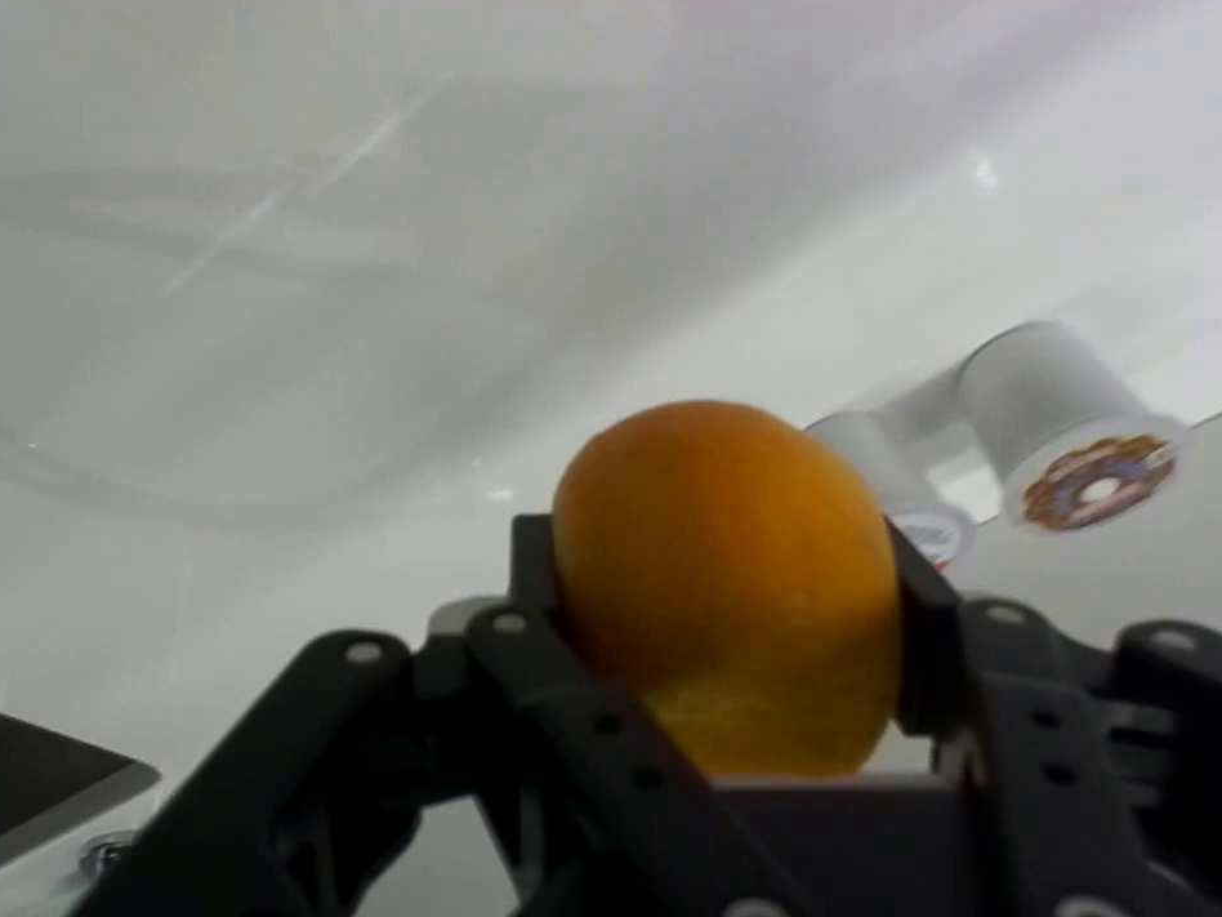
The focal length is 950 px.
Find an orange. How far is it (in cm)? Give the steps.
Pixel: (721, 538)
Edge pixels: (561, 588), (896, 588)
Span in the image = 896 - 561 = 335 px
Real span ≈ 4.9 cm
Distance from the camera = focal length · real span / span in the image = 950 · 4.9 / 335 = 13.9 cm
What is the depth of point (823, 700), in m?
0.13
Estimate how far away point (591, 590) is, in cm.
14.0
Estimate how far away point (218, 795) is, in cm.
9.3
